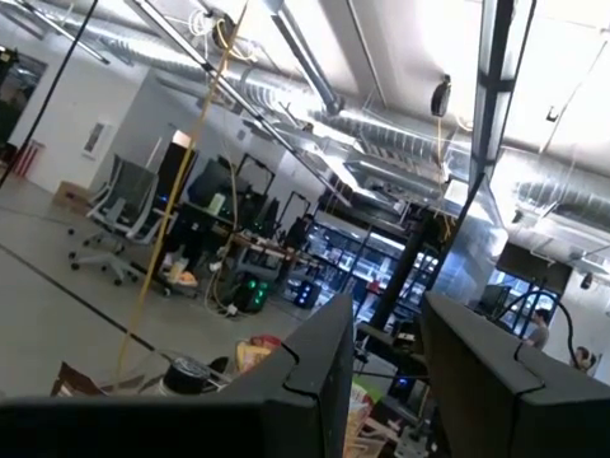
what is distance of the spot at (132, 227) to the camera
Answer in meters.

Approximately 4.089 meters.

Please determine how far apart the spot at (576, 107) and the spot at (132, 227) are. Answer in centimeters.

Looks like 403.4 centimeters.

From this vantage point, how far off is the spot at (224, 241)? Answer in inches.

The spot at (224, 241) sits about 200.1 inches away.

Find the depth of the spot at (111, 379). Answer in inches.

It's roughly 92.5 inches from the lens.

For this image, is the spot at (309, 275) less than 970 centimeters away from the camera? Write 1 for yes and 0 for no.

1

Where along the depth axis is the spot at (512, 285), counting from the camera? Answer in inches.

Looks like 198.0 inches.

